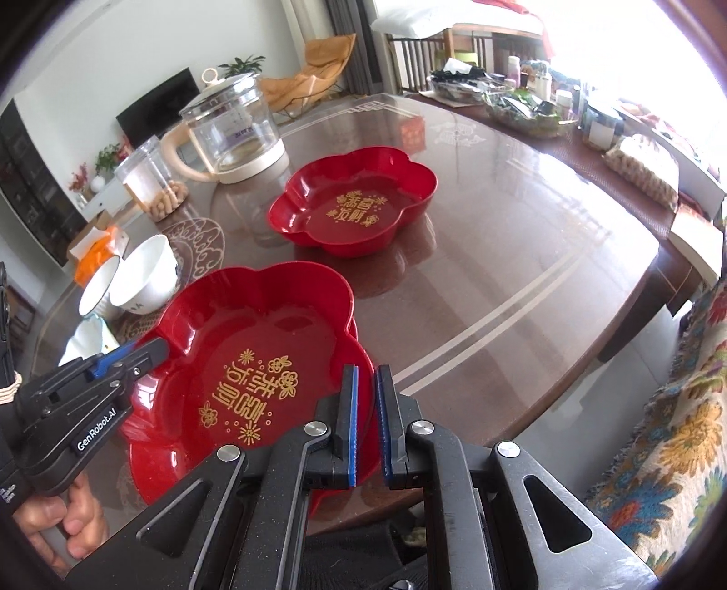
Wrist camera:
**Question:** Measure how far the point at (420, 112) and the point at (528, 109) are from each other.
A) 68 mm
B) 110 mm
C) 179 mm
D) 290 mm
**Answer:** D

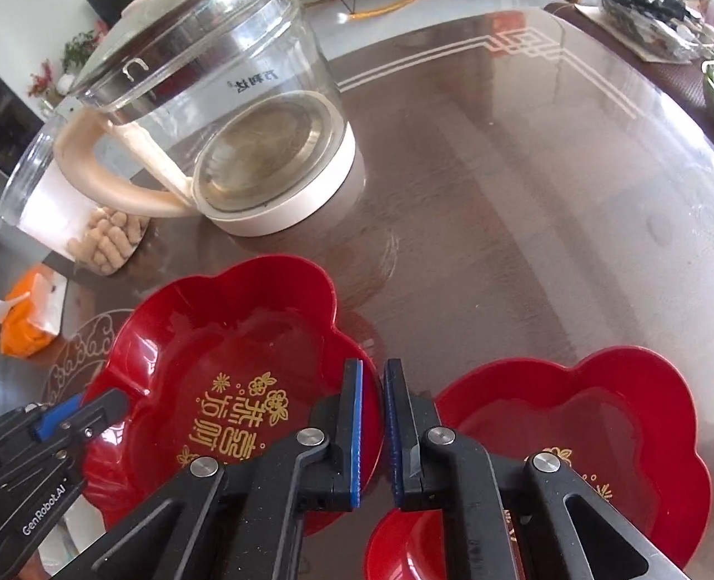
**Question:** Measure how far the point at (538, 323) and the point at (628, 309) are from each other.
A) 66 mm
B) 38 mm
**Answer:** A

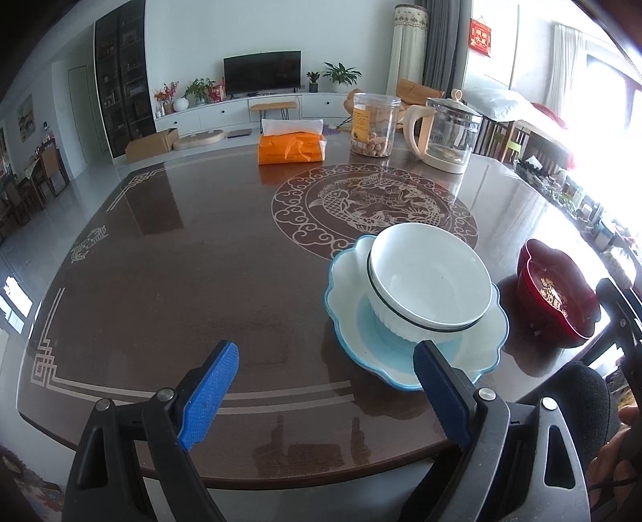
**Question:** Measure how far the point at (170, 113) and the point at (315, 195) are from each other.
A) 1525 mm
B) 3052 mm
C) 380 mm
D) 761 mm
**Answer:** B

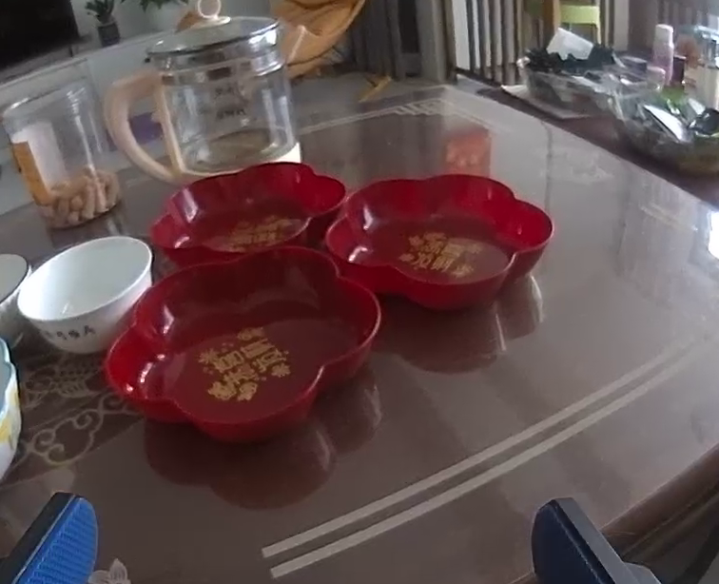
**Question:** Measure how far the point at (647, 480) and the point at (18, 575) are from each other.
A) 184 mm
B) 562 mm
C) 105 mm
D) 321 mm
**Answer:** D

